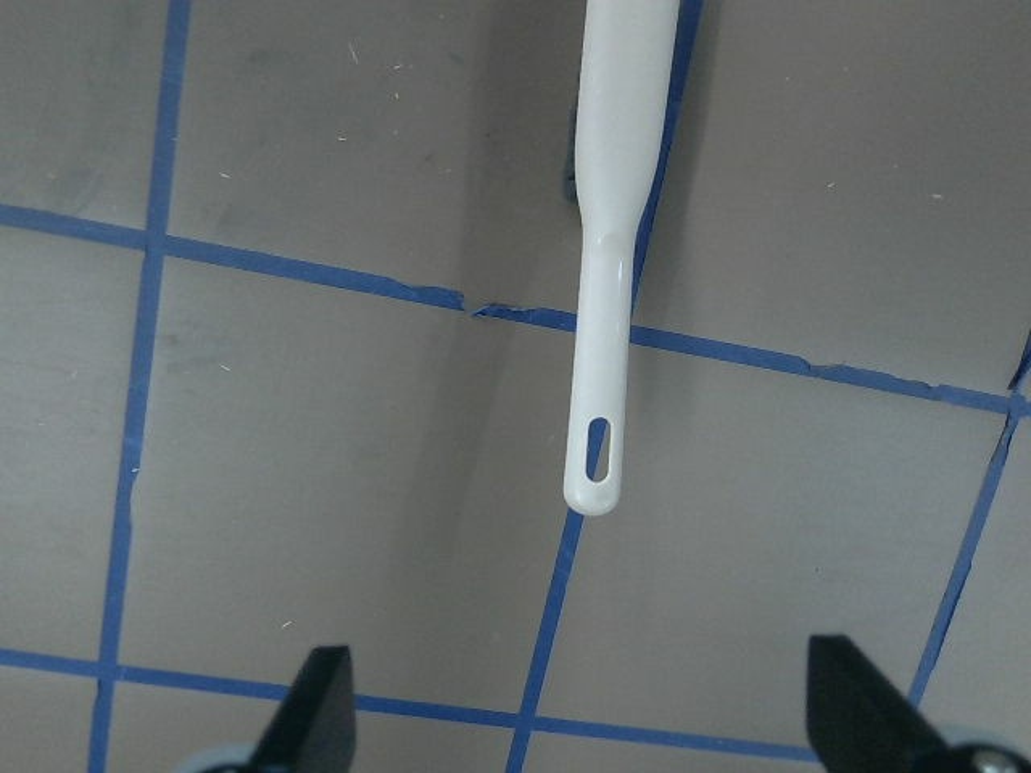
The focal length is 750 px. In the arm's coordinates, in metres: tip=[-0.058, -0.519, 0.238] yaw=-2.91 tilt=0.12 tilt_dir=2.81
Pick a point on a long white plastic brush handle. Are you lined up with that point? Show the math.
Long white plastic brush handle: at (629, 33)
Where the gripper would land: (499, 422)
Error right in the picture ≈ 0.055 m
Error up in the picture ≈ 0.177 m
Picture right, in the arm's axes = (cos(yaw), sin(yaw)) = (cos(-2.91), sin(-2.91)) = (-0.973, -0.230)
Picture up, in the arm's axes = (-sin(yaw), cos(yaw)) = (0.230, -0.973)
Move = error right × picture right + error up × picture up = 0.055 × (-0.973, -0.230) + 0.177 × (0.230, -0.973) = (-0.013, -0.185) m
Target = tip + move = (-0.058, -0.519) + (-0.013, -0.185) = (-0.071, -0.704) m
Distance to move = √((-0.013)² + (-0.185)²) = 0.185 m
Lined up (within 0.02 m)? 0.185 ≥ 0.02, so no
